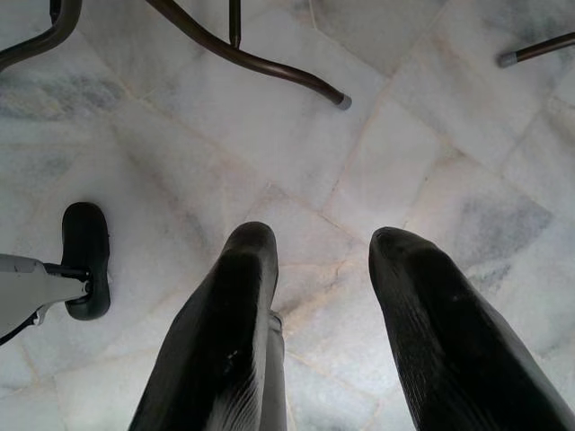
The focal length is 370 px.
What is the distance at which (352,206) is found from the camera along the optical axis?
0.662 meters

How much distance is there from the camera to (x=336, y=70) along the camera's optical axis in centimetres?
67.3

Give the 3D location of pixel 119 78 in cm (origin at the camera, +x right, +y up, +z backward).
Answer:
(-30.0, 23.7, -64.2)

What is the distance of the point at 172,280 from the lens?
2.077ft

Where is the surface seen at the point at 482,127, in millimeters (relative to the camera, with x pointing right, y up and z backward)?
(370, 163, -692)

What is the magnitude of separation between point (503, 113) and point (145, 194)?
0.687 metres

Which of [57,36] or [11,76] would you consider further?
[11,76]

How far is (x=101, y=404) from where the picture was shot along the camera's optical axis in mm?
615

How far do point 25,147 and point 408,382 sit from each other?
74.0 cm

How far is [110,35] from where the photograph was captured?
64.5 cm

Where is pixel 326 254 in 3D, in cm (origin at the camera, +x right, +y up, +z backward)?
(6.9, -7.6, -65.4)

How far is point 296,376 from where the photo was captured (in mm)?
638

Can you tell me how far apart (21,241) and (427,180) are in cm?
72.4

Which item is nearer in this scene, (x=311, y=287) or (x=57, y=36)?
(x=57, y=36)

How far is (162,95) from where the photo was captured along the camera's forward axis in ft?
2.121

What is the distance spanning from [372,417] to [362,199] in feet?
1.275

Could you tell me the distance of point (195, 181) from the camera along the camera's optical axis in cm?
64.4

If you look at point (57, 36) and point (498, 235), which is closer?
point (57, 36)

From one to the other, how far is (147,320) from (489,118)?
72.9cm

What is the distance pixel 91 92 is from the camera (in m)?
0.637

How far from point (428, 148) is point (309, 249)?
29.2 centimetres
